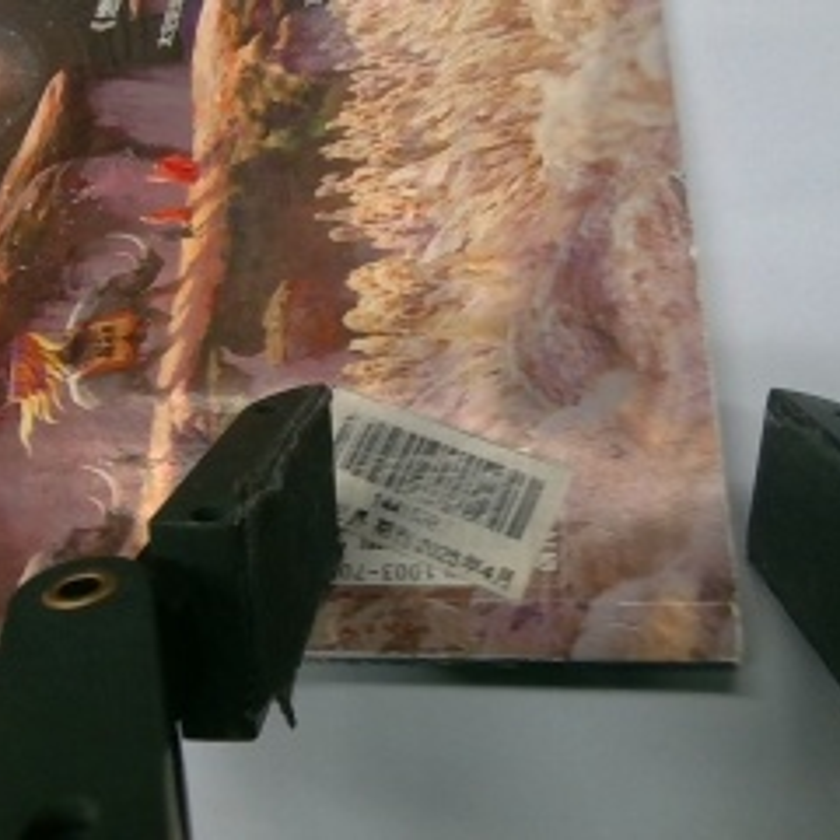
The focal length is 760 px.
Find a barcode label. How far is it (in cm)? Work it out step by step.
Position in the image: (449, 491)
Endpoints: (434, 585), (450, 429)
Span in pixels = √((450 - 434)² + (585 - 429)²) = 157 px
Physical span ≈ 2.4 cm
Depth = focal length × physical span / span in pixels = 760 × 2.4 / 157 = 11.6 cm
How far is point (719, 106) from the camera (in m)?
0.15
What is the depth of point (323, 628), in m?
0.10
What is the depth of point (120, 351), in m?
0.13
